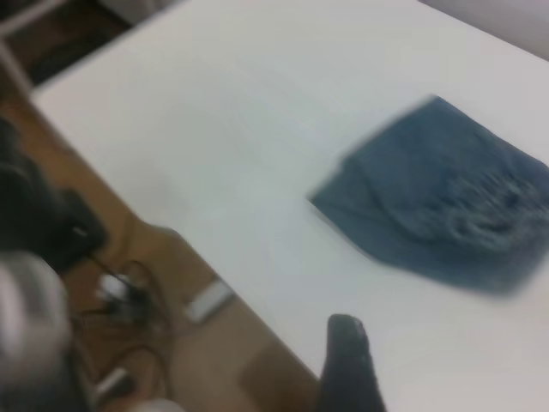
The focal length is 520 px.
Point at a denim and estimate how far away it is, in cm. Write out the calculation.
Pixel: (437, 197)
Edges: (359, 147), (538, 262)
Size in pixels = sqrt((538 - 359)^2 + (262 - 147)^2) = 213 px
Real size ≈ 26.1 cm
Distance from the camera = focal length * real size / size in pixels = 520 * 26.1 / 213 = 63.7 cm
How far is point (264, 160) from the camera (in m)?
0.75
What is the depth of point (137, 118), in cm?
84.6
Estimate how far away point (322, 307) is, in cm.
60.5
